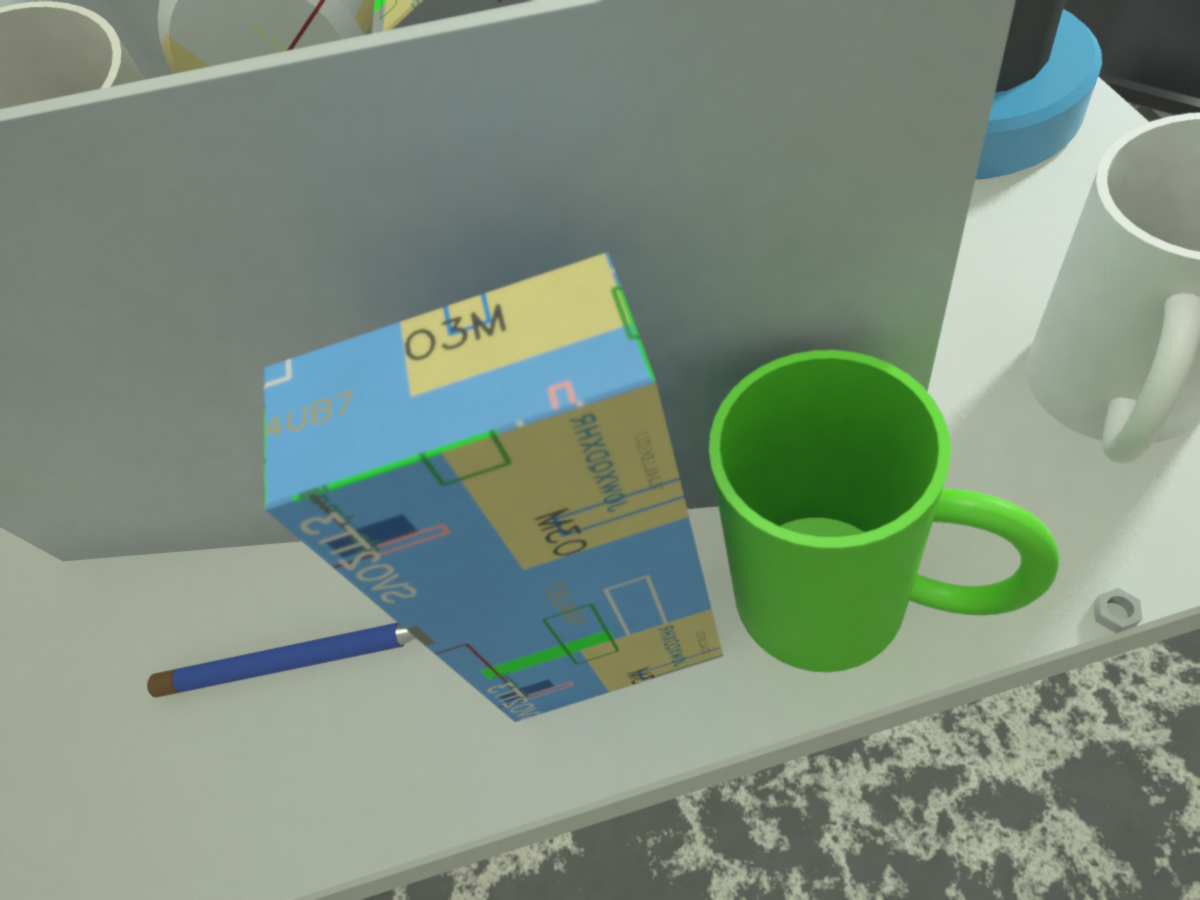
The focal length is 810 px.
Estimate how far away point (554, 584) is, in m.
0.23
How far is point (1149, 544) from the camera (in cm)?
30.0
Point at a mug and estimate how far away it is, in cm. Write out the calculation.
Position in the image: (1129, 298)
Opposite edges: (1112, 145), (1112, 460)
Apparent span = 460 - 145 = 315 px
Real span: about 10.6 cm
Depth = focal length * real span / apparent span = 810 * 10.6 / 315 = 27.3 cm
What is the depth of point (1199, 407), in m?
0.30
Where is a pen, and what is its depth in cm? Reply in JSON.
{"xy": [278, 659], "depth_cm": 33.8}
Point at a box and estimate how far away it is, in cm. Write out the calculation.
Position in the image: (500, 489)
Opposite edges: (331, 566), (672, 452)
Apparent span = sqrt((672 - 331)^2 + (566 - 452)^2) = 360 px
Real span: about 8.4 cm
Depth = focal length * real span / apparent span = 810 * 8.4 / 360 = 18.9 cm
